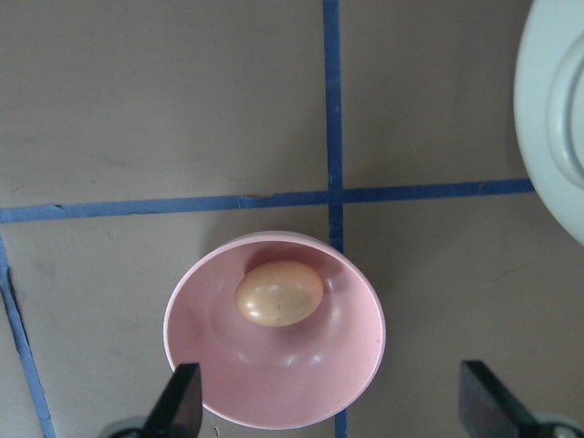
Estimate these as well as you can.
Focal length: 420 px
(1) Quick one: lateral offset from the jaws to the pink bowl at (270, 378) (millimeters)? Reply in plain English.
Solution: The side-to-side move that centers the gripper on the pink bowl is 29 millimeters left.
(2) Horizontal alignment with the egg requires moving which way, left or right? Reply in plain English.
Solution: The side of the gripper that the egg is on is the left.
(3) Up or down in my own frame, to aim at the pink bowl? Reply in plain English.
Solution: Seen from the hand camera, aiming at the pink bowl calls for a shift down.
